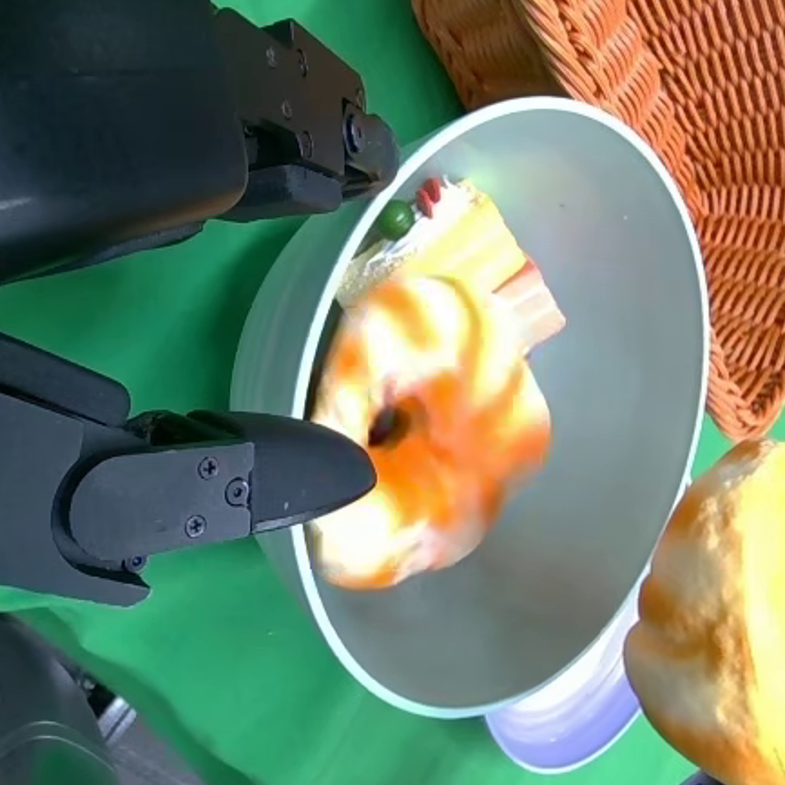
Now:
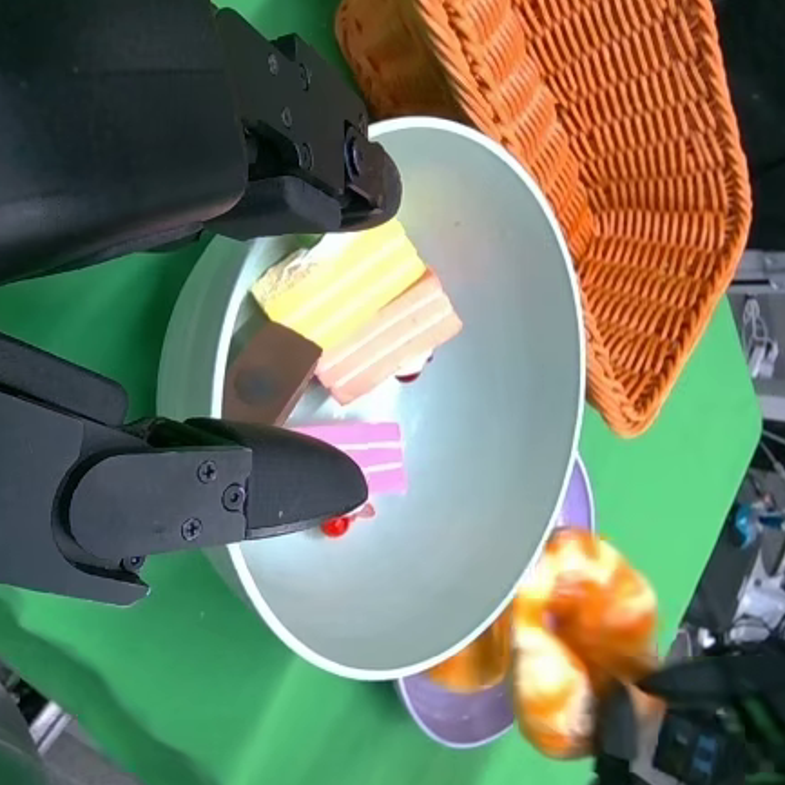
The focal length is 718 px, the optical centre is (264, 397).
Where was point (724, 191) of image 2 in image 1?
out of view
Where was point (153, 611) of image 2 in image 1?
[220, 630]
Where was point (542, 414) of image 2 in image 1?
[647, 420]
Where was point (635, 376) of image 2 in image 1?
[751, 373]
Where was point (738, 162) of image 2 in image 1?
out of view
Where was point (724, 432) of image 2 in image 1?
out of view
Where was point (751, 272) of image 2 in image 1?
out of view
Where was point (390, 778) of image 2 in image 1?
out of view
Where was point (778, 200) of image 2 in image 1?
out of view
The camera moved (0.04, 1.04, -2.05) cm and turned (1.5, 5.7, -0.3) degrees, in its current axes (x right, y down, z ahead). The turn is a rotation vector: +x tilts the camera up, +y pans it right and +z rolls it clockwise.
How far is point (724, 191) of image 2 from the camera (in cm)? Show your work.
In image 1: out of view, so can't triangulate
Estimated depth ≈ 42.5 cm
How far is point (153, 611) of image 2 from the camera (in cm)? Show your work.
In image 1: (220, 630)
Lens distortion: small
With the camera's turn undone = (220, 630) rotated by (-1.5, -5.7, 0.3) degrees = (146, 653)
Shift in y = 653 - 611 = 42 px
Pixels from centre = 653 - 397 = 256 px
Depth = (focal length × move down - pixels from centre × move ahead) / shift = (718 × 1.04 - 256 × (-2.05)) / 42 = (746.72 - (-524.8)) / 42 = 1271.52 / 42 = 30.3 cm
